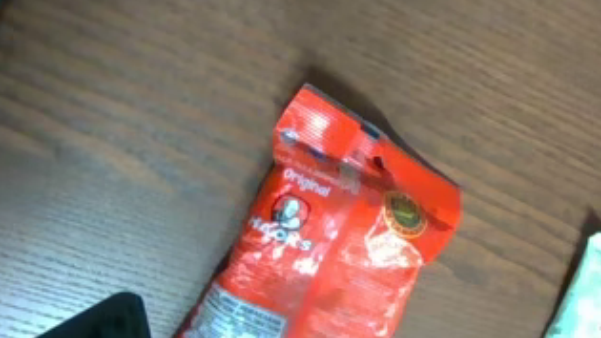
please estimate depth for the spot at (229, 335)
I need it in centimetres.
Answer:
31.2 cm
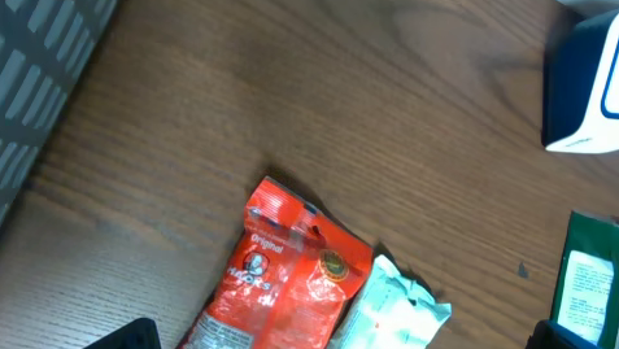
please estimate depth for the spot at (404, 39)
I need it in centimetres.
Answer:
37.7 cm
